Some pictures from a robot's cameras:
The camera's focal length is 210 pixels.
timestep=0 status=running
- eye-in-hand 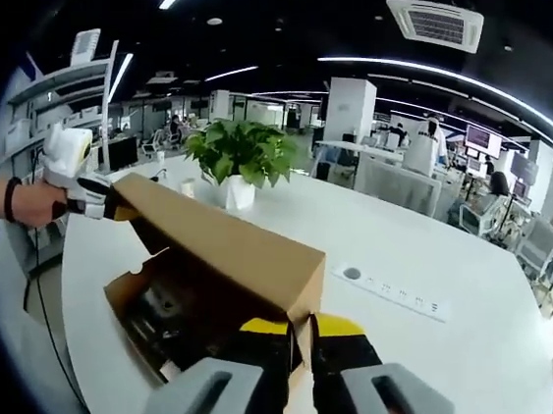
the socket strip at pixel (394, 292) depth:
36.6 centimetres
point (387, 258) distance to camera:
48.2 centimetres
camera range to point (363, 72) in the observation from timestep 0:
407.1 centimetres
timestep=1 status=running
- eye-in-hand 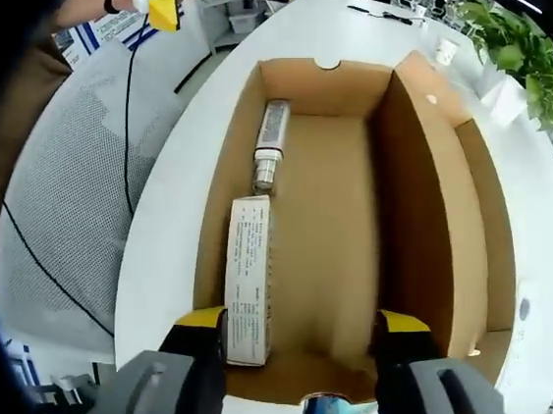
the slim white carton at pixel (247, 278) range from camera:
12.7 centimetres
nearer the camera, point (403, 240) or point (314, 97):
Point (403, 240)
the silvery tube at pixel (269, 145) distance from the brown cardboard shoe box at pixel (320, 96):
9.3 centimetres
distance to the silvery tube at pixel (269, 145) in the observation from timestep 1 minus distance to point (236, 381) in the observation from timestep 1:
11.5 centimetres
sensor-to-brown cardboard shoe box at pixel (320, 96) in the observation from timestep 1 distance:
22.1 centimetres
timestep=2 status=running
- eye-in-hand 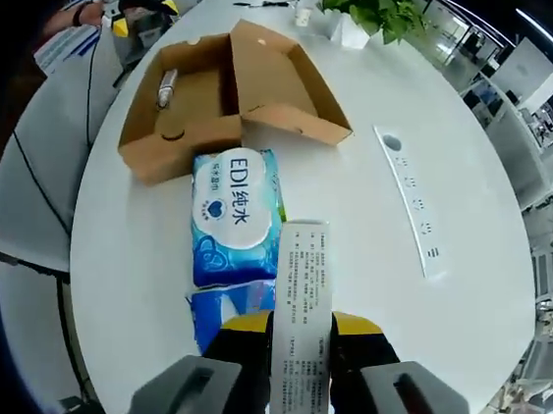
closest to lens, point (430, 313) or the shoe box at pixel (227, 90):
Point (430, 313)
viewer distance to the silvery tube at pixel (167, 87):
30.7 centimetres
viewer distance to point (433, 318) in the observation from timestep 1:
9.1 centimetres
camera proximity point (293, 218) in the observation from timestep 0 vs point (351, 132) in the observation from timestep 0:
Point (293, 218) in the observation from timestep 0
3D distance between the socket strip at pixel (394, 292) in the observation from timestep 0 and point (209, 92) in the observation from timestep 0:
735.2 centimetres
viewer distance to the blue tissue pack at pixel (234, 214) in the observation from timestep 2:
18.4 centimetres
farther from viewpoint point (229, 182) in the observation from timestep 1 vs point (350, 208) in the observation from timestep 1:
Point (350, 208) in the observation from timestep 1
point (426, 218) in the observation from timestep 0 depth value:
74.6 centimetres
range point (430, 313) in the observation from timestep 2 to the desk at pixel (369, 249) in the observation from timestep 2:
15.0 centimetres
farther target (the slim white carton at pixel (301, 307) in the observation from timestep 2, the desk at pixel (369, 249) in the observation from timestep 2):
The desk
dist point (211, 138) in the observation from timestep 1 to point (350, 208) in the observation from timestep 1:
19.9 centimetres
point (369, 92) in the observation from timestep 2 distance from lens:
38.8 centimetres
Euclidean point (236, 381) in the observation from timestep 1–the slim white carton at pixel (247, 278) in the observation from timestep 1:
7.0 centimetres
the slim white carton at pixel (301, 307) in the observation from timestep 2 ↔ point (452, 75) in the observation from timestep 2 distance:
514.2 centimetres
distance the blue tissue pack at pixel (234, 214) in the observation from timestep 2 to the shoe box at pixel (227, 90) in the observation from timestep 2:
28.1 centimetres
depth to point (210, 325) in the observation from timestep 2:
15.3 centimetres
